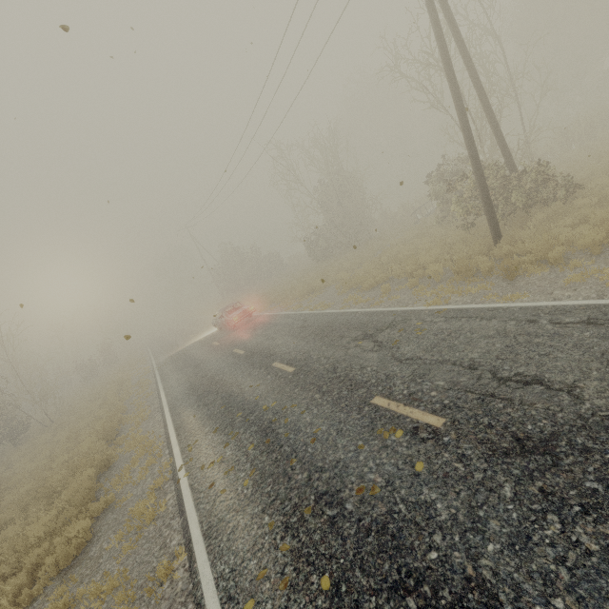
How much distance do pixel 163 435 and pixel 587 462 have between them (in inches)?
412

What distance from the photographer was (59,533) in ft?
23.4

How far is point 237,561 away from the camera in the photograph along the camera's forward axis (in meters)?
4.11

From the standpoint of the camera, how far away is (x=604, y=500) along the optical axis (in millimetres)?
2717

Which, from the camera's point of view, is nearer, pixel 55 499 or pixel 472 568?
pixel 472 568

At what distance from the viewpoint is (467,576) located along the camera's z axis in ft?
8.93

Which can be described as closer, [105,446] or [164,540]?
[164,540]

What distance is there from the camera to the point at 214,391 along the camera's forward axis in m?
10.6

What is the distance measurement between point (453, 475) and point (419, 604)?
133cm

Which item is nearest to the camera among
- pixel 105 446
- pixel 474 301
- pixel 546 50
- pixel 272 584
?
pixel 272 584

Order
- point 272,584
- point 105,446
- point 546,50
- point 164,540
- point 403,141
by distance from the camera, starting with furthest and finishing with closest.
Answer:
point 403,141, point 546,50, point 105,446, point 164,540, point 272,584

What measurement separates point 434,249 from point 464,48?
22.6 ft

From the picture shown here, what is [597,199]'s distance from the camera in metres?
9.09

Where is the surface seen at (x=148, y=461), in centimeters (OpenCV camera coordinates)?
(-430, 435, 841)

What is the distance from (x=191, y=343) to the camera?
2314 centimetres

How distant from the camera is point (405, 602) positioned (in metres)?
2.79

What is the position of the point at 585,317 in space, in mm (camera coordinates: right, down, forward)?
(4660, 213, 5047)

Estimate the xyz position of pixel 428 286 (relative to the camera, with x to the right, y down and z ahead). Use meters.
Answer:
(4.19, -0.59, 10.28)

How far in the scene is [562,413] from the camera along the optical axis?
3645mm

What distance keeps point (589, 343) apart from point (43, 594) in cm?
1048

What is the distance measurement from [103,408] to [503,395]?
19075 millimetres

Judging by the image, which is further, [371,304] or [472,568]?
[371,304]
